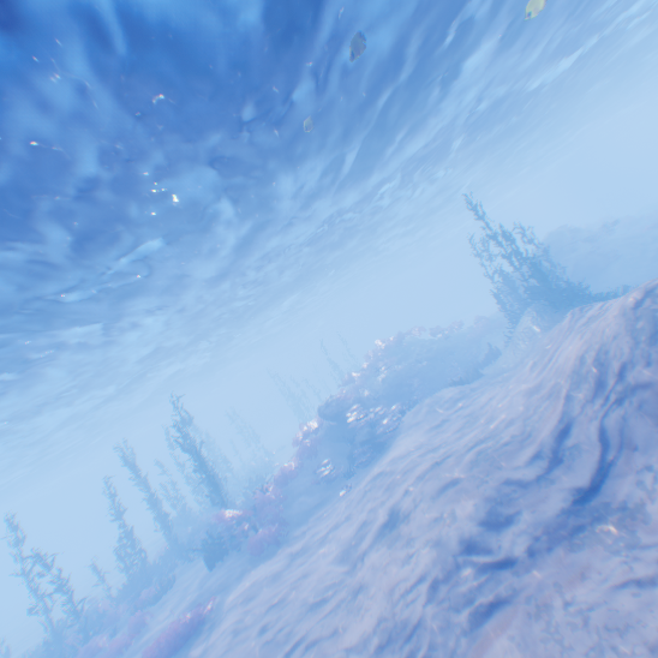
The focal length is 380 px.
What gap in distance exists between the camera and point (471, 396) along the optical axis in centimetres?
1648

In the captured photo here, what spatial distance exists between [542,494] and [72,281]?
15489 mm

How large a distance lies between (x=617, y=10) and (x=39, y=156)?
27.1m

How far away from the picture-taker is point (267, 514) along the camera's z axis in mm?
17986

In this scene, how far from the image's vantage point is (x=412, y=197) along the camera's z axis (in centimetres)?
2998

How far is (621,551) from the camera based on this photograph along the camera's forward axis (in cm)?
606

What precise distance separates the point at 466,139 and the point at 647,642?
2590 centimetres

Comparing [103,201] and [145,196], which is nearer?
[103,201]

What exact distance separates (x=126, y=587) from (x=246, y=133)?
24654 mm

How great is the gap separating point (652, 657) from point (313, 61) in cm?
1337

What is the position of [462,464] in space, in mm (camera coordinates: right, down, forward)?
(3462, 3474, 10252)

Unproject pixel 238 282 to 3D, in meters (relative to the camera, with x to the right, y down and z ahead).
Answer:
(-5.89, -3.06, 24.58)

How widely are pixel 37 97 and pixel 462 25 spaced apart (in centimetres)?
1326

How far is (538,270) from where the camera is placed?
57.4ft

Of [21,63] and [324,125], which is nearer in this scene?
[21,63]

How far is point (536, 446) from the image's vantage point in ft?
29.8

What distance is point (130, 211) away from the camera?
11879 millimetres

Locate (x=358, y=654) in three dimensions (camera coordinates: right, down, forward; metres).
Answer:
(0.56, 6.37, 7.86)

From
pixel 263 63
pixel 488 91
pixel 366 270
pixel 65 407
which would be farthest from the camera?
pixel 366 270

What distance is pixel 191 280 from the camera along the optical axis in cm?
1980

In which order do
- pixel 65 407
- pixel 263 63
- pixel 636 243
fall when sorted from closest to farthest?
pixel 263 63
pixel 636 243
pixel 65 407

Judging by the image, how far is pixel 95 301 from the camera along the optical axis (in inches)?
629

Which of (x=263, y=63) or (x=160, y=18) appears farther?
(x=263, y=63)
